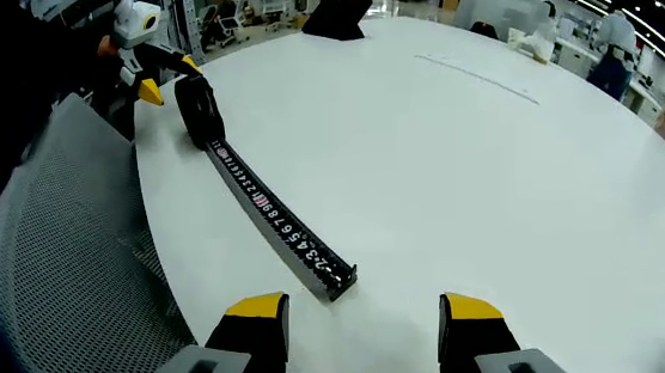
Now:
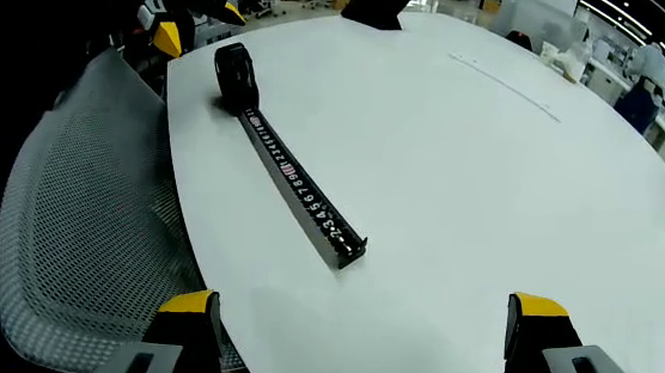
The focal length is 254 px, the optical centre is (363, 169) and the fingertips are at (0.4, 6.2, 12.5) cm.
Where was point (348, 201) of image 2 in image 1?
[329, 225]
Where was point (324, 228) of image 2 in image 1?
[308, 260]
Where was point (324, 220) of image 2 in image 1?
[307, 251]
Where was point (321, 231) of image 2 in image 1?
[304, 263]
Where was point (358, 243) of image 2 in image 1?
[347, 272]
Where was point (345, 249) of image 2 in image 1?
[333, 280]
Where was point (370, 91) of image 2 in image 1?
[339, 104]
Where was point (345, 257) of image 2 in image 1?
[334, 289]
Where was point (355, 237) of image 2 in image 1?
[343, 265]
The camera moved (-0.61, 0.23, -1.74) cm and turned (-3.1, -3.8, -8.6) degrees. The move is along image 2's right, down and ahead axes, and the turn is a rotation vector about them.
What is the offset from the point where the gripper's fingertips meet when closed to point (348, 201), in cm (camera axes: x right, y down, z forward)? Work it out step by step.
Same point in image 1: (329, 225)
Lens distortion: small
With the camera's turn undone = (329, 225) rotated by (3.1, 3.8, 8.6) degrees = (339, 206)
Disparity in x = 339 - 348 = -9 px, too small to triangulate
Estimated depth ~ 21.3 cm
Right of the camera = (x - centre x) * depth / focal length = (348 - 363) * 21.3 / 254 = -1.3 cm
Down from the camera = (y - centre y) * depth / focal length = (201 - 169) * 21.3 / 254 = 2.7 cm
Offset = (right, down, depth) - fingertips = (-1.3, 2.7, 21.3) - (0.4, 6.2, 12.5) = (-1.7, -3.5, 8.8) cm
Would the fingertips close on that exact spot? no
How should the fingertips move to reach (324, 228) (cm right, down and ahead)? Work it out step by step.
Same point in image 1: (308, 260)
Lens distortion: too large to triangulate
Estimated depth ~ 18.4 cm
Right of the camera = (x - centre x) * depth / focal length = (324 - 363) * 18.4 / 254 = -2.8 cm
Down from the camera = (y - centre y) * depth / focal length = (228 - 169) * 18.4 / 254 = 4.3 cm
Offset = (right, down, depth) - fingertips = (-2.8, 4.3, 18.4) - (0.4, 6.2, 12.5) = (-3.2, -1.9, 5.9) cm
Would the fingertips close on that exact spot? no
